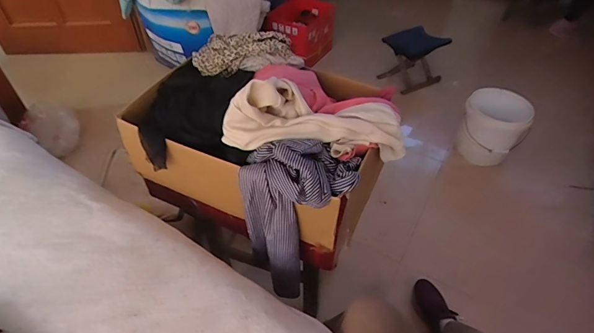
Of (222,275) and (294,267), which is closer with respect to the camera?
(222,275)

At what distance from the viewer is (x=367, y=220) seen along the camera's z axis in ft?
4.288

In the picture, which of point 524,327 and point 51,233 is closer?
point 51,233

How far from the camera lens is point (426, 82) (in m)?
2.087

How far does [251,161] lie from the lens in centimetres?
62.0

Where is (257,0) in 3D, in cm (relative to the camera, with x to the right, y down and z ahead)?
(-18.0, -74.9, 164.8)

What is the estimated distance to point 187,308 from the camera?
0.540m

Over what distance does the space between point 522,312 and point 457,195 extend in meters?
0.471

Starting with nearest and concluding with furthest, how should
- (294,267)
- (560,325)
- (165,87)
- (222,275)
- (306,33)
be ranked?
(222,275), (294,267), (165,87), (560,325), (306,33)

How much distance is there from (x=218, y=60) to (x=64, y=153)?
3.477ft

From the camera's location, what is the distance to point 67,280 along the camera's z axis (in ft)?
1.810

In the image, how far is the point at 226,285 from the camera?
1.902 ft

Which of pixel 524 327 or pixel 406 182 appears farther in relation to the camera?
pixel 406 182

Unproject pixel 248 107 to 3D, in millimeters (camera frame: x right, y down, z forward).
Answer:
(-75, -93, 572)

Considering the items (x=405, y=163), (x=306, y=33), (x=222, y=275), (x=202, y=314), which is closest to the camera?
(x=202, y=314)

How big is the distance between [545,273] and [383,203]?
0.606 meters

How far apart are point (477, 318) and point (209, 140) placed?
46.14 inches

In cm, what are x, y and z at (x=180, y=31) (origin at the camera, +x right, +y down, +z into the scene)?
(-52.3, -60.4, 164.0)

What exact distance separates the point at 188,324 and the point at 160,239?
0.166m

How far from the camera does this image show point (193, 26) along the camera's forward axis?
1605 mm

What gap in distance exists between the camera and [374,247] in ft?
4.175

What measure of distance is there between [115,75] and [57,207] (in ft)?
5.949

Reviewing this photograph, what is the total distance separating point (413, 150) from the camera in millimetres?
1697
